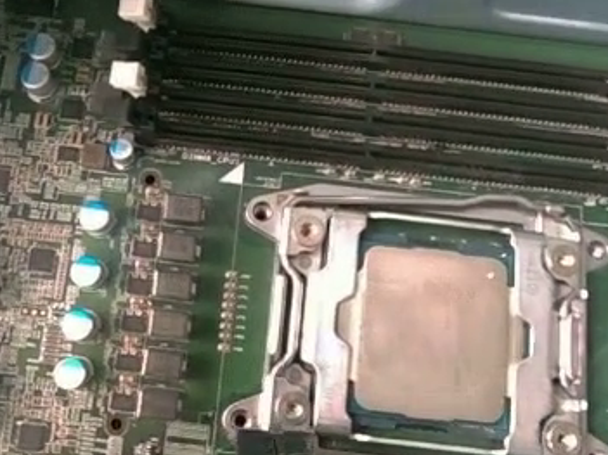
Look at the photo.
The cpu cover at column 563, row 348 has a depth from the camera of 189 mm.
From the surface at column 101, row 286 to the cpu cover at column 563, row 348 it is 123 mm.
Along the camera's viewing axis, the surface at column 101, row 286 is 182 mm out.
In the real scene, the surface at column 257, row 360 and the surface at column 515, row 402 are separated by 66 mm, point to point.
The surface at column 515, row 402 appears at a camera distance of 183 mm.
